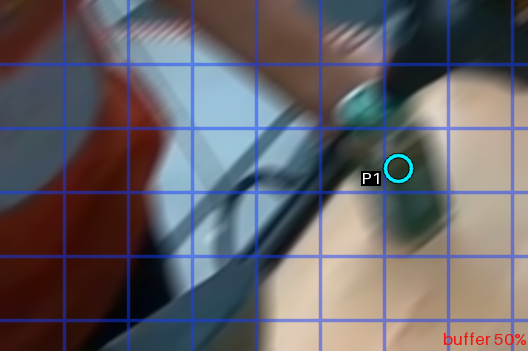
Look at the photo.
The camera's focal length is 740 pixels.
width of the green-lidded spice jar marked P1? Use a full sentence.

Measured across, the green-lidded spice jar marked P1 comes to 5.5 cm.

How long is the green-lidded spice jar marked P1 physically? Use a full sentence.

The overall length of the green-lidded spice jar marked P1 works out to 11.4 cm.

